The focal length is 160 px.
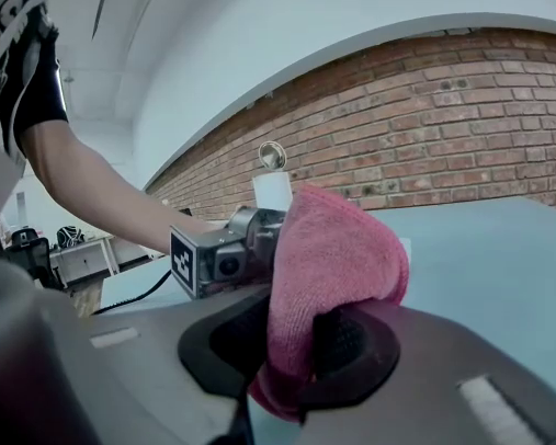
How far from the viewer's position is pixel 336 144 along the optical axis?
61.5 cm

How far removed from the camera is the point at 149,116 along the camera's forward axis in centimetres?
170.3

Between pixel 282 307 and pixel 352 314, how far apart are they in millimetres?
34

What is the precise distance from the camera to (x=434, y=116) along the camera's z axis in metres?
0.358

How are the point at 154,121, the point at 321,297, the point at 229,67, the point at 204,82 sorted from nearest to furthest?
the point at 321,297 < the point at 229,67 < the point at 204,82 < the point at 154,121

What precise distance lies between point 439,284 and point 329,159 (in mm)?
611

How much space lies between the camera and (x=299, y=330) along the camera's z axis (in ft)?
0.254

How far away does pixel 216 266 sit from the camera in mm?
136

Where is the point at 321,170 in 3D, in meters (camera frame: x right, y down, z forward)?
(0.192, -0.228, 0.686)

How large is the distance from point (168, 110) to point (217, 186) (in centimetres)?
103.9

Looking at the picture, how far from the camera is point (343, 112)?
0.554 meters

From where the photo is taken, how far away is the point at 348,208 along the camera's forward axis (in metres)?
0.093

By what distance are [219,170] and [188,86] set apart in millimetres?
767

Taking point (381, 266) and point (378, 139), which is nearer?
point (381, 266)

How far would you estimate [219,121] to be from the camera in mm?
928

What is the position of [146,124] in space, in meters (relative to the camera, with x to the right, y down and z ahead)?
(-1.958, -1.356, 1.844)

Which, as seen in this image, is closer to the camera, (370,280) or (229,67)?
(370,280)

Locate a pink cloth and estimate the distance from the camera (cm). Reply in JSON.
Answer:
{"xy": [329, 255], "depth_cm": 8.5}
